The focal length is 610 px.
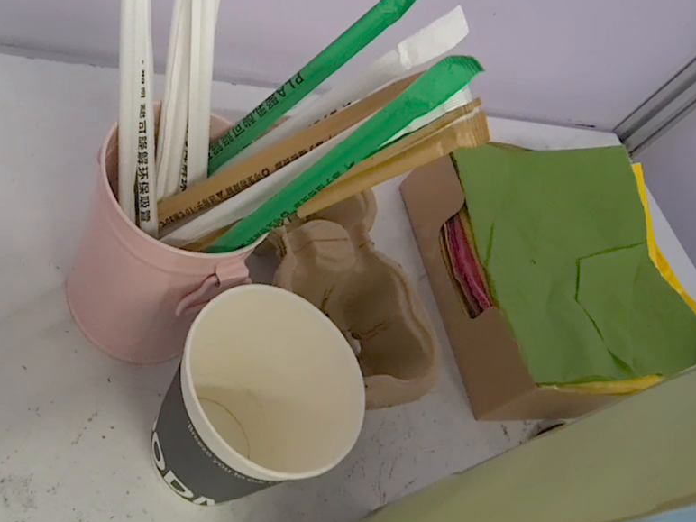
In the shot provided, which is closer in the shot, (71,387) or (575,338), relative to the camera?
(71,387)

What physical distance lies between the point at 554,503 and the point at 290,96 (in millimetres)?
204

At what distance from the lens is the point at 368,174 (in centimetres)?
28.3

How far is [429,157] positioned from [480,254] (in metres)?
0.23

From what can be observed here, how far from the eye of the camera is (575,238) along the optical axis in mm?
576

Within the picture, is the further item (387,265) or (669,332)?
(669,332)

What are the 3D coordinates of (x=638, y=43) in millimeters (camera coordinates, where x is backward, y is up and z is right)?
(-755, 204, 283)

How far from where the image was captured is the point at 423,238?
0.54m

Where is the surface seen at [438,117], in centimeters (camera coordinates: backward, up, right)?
(-27.1, 5.3, 3.2)

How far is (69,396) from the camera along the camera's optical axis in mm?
320

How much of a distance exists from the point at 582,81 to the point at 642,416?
61.6 centimetres

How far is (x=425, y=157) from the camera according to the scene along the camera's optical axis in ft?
0.91

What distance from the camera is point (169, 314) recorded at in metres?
0.31

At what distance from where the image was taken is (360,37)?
30.5 cm

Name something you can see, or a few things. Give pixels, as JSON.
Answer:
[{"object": "lidless black cup", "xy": [257, 399]}]

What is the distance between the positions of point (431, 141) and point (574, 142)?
53.9 cm

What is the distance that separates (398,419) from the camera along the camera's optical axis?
441 millimetres

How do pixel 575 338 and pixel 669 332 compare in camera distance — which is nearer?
pixel 575 338
